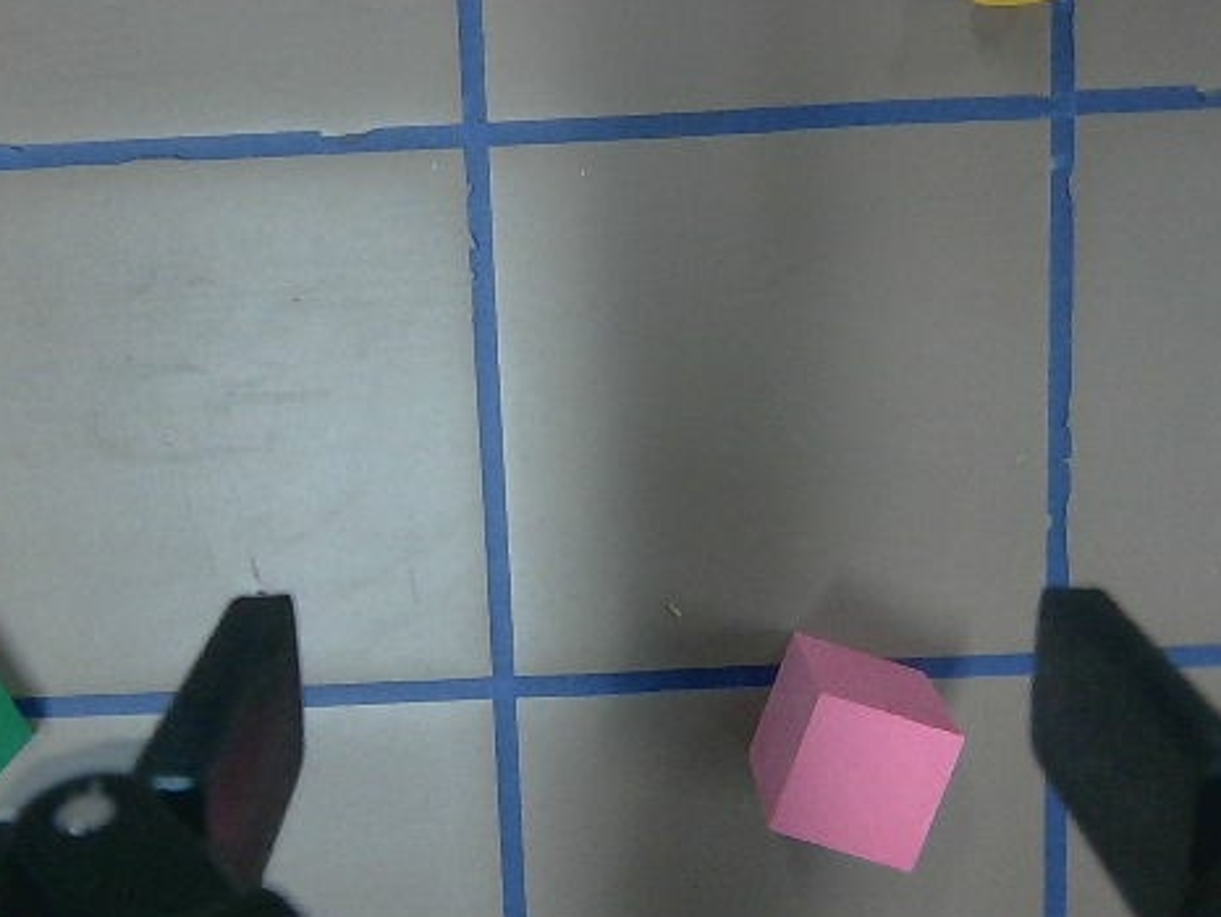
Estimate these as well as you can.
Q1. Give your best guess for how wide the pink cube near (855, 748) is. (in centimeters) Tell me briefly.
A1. In reality, the pink cube near (855, 748) is 7.7cm wide.

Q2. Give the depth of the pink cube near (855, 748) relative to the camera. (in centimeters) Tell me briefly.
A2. The z-distance from the camera to the pink cube near (855, 748) is 46.7cm.

